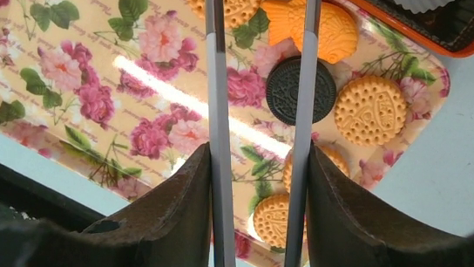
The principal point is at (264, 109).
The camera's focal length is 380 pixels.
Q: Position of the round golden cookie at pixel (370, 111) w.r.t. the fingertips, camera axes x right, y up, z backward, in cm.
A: (7.2, 1.5, -9.9)
